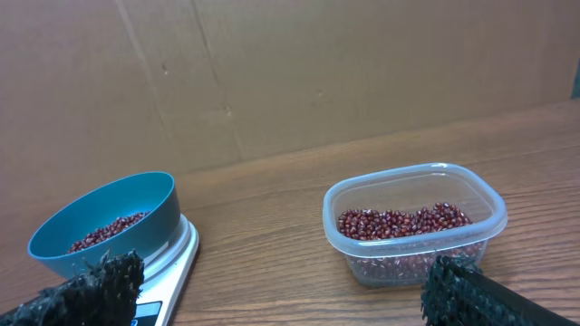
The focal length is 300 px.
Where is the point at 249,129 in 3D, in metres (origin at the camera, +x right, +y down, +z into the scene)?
(-0.081, -0.067, 0.625)

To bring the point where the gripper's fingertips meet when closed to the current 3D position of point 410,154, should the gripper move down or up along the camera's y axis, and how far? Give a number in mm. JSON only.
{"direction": "up", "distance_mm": 47}

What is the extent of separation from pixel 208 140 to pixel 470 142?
0.506 m

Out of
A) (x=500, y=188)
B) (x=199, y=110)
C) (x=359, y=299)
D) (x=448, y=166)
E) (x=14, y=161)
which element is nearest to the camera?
(x=359, y=299)

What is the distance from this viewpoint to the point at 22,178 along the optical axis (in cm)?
70.8

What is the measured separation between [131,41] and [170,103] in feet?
0.440

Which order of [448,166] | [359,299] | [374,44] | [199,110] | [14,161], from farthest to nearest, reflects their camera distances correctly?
1. [14,161]
2. [199,110]
3. [374,44]
4. [448,166]
5. [359,299]

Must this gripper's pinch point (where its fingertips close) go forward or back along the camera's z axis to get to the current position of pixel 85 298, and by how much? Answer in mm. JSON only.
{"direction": "back", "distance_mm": 26}

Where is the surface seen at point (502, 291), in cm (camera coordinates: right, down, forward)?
(5.1, 3.1, 6.9)

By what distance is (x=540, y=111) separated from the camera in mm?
540

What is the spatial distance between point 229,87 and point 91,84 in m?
0.288

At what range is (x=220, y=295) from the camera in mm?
329

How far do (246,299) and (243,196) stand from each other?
220mm

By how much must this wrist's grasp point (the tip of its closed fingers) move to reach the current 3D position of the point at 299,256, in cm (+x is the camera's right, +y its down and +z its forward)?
(1.4, 8.0, 26.0)

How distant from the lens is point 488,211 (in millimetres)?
265

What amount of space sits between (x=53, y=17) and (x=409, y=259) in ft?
2.351

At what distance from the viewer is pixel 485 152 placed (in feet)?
1.515

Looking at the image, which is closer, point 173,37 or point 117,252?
point 117,252

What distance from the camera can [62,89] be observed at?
1.997 ft

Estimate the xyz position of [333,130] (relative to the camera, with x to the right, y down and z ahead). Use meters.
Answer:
(0.095, -0.064, 0.615)

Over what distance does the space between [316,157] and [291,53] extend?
205mm

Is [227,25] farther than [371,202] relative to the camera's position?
Yes

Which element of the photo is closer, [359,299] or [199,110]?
[359,299]

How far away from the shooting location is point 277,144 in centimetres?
63.5

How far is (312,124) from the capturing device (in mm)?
612

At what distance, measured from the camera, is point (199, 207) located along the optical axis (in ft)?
1.702

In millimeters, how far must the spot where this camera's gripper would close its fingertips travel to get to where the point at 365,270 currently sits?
204
